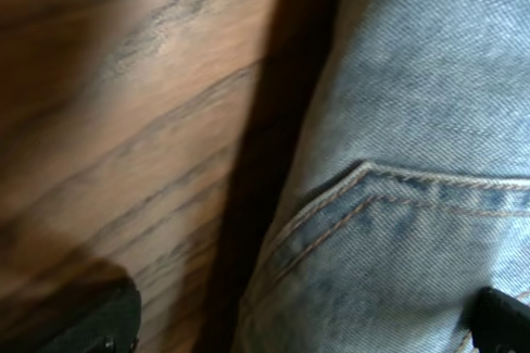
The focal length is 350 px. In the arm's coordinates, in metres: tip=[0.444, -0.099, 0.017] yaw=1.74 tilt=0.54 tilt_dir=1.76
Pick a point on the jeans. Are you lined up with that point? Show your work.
Jeans: pixel (470, 185)
Going straight down, the gripper lands at: (304, 300)
Offset right in the picture ≈ 0.028 m
Offset up in the picture ≈ 0.038 m
Picture right, in the arm's axes = (cos(yaw), sin(yaw)) = (cos(1.74), sin(1.74)) = (-0.168, 0.986)
Picture up, in the arm's axes = (-sin(yaw), cos(yaw)) = (-0.986, -0.168)
Move = offset right × picture right + offset up × picture up = 0.028 × (-0.168, 0.986) + 0.038 × (-0.986, -0.168) = (-0.042, 0.021) m
Goal = tip + move = (0.444, -0.099) + (-0.042, 0.021) = (0.402, -0.078) m
Distance to move = √((-0.042)² + 0.021²) = 0.047 m
Lined up (within 0.02 m)? 0.047 ≥ 0.02, so no
